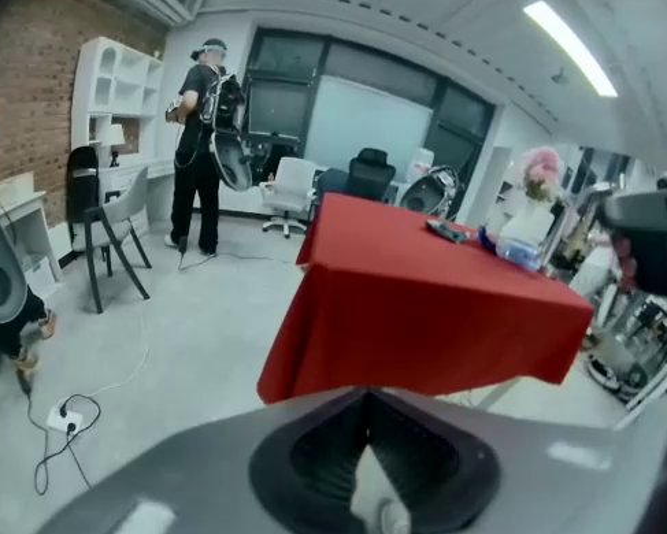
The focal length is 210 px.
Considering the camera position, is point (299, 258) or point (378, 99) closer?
point (299, 258)

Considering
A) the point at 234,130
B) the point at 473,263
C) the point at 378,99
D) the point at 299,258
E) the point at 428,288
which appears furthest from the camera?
the point at 378,99

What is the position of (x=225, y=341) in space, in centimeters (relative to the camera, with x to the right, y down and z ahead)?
(-58.5, 38.3, 102.1)

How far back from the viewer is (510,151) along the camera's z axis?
2.10 metres

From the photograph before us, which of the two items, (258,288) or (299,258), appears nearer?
(299,258)

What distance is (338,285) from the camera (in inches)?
9.69

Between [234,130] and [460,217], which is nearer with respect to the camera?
[234,130]

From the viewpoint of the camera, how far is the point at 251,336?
1.09 meters

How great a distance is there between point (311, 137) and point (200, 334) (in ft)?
8.94

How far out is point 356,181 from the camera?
7.215 ft

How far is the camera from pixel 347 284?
24.7 cm

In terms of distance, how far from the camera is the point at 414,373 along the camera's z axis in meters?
0.32

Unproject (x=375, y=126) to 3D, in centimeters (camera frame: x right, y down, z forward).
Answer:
(53.8, -199.8, 262.5)

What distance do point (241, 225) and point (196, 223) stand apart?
556mm

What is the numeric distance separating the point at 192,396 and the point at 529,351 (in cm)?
120.3

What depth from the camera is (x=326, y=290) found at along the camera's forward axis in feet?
0.81

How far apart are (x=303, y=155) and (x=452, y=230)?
2.80 metres

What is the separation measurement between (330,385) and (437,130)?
3.60 m

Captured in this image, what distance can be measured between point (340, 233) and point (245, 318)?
1067 mm

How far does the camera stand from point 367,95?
2.44 metres

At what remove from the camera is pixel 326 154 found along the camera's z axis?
277.4 centimetres

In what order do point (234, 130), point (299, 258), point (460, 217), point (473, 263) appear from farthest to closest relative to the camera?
point (460, 217), point (234, 130), point (299, 258), point (473, 263)

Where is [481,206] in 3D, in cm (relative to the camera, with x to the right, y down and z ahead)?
(227.6, -101.7, 272.3)
